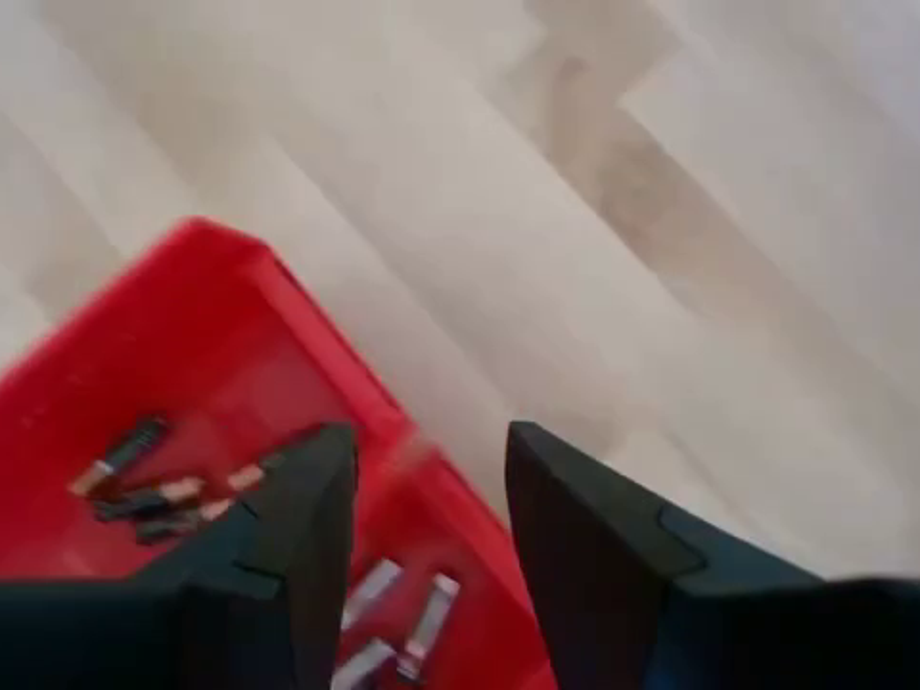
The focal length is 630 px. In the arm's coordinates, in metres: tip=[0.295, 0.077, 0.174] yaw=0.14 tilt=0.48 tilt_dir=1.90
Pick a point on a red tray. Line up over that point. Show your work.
Red tray: pixel (204, 344)
Spot straight below the gripper: (440, 428)
Gap right in the picture: about -0.104 m
Gap up in the picture: about 0.038 m
Picture right, in the arm's axes = (cos(yaw), sin(yaw)) = (cos(0.14), sin(0.14)) = (0.990, 0.140)
Picture up, in the arm's axes = (-sin(yaw), cos(yaw)) = (-0.140, 0.990)
Move = gap right * picture right + gap up * picture up = -0.104 * (0.990, 0.140) + 0.038 * (-0.140, 0.990) = (-0.108, 0.023) m
Goal = tip + move = (0.295, 0.077) + (-0.108, 0.023) = (0.187, 0.100) m
Distance to move = sqrt((-0.108)^2 + 0.023^2) = 0.110 m
Lined up before the move (within 0.02 m)? 0.110 >= 0.02, so no
